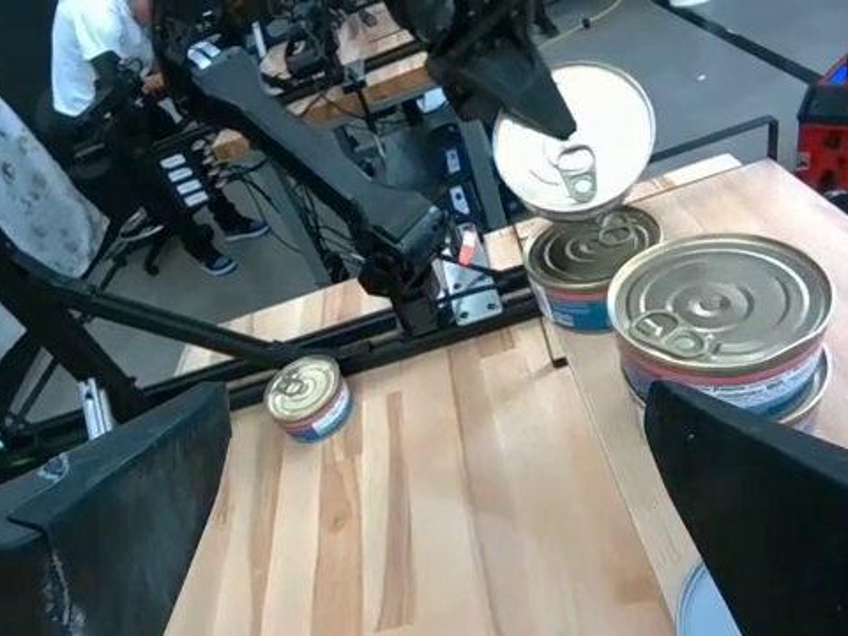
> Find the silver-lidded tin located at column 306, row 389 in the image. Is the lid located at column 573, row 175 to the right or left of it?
right
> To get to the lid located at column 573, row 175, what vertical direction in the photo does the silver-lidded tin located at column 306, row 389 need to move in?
up
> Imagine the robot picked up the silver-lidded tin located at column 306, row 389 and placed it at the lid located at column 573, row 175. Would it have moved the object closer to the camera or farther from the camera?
closer
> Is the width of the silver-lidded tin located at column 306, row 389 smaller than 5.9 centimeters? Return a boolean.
False
